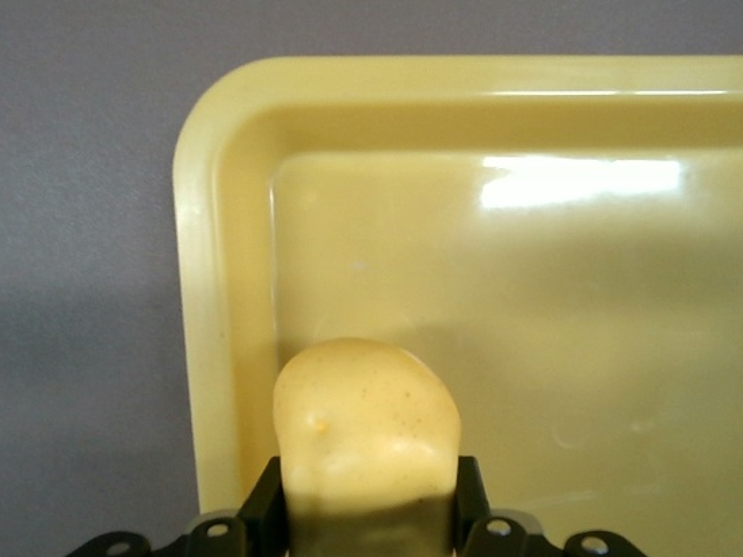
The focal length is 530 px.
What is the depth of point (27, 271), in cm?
19.8
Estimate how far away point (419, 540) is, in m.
0.136
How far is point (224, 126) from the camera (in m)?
0.175
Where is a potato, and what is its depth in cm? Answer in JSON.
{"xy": [366, 446], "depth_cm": 13.2}
